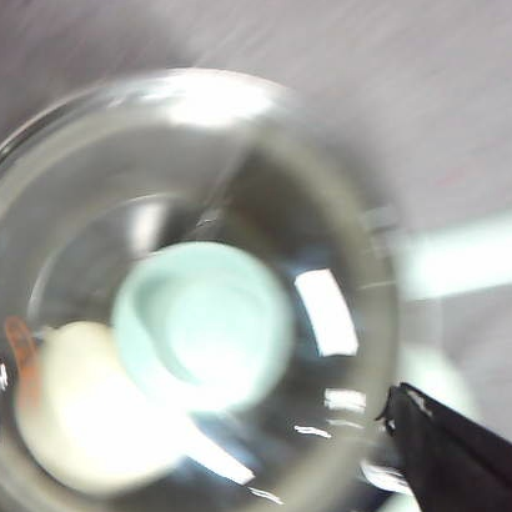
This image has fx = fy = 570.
Q1. What depth would a depth sensor at the camera report for the lid @ 167,261?
A) 225 millimetres B) 156 millimetres
A1. B)

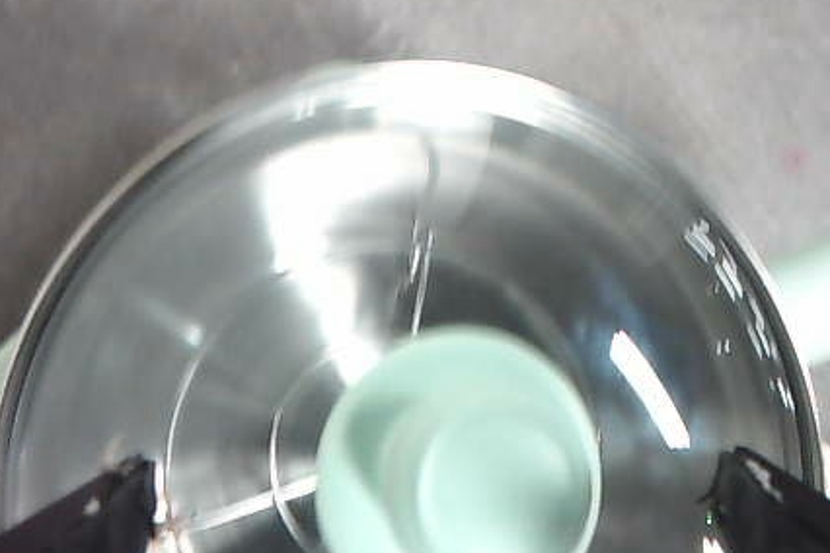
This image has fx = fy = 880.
Q2. What depth would a depth sensor at the camera report for the lid @ 435,345?
A) 291 millimetres B) 74 millimetres C) 147 millimetres
A2. C)

